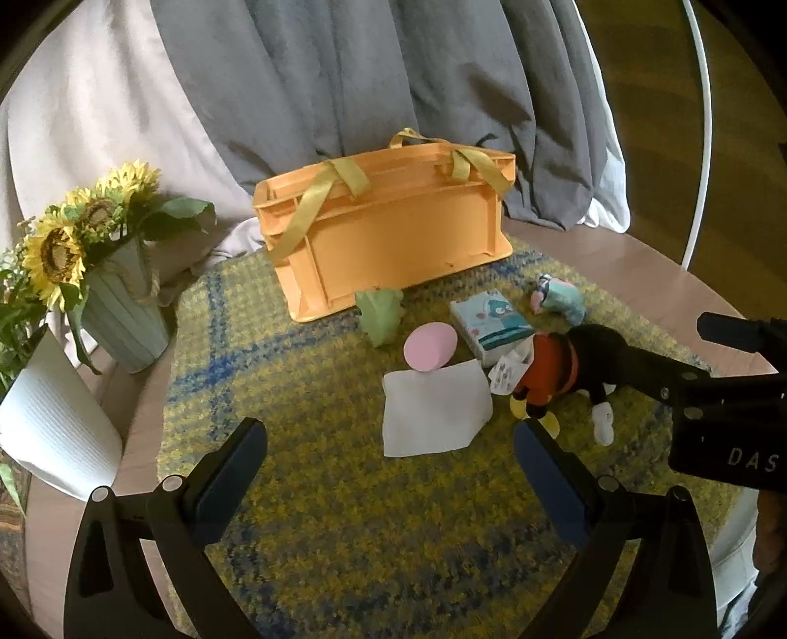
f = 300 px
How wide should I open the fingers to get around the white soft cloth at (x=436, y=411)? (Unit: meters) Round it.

approx. 0.08m

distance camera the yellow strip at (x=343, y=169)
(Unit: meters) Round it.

approx. 0.23m

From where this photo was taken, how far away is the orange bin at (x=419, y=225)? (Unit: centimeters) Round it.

approx. 30cm

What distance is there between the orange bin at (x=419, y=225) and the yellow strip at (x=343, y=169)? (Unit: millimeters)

approx. 105mm

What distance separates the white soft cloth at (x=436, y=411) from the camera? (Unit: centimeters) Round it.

approx. 21cm

